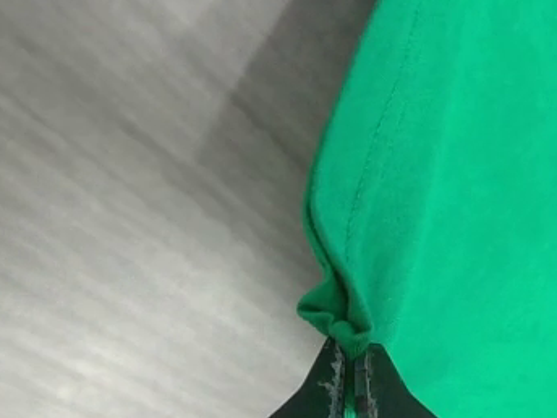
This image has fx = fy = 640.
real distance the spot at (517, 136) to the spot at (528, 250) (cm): 5.1
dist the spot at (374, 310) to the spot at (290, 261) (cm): 3.9
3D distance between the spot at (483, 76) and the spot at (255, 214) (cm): 9.4
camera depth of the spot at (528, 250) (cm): 25.7
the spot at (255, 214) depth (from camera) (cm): 20.9
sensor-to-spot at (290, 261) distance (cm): 22.0
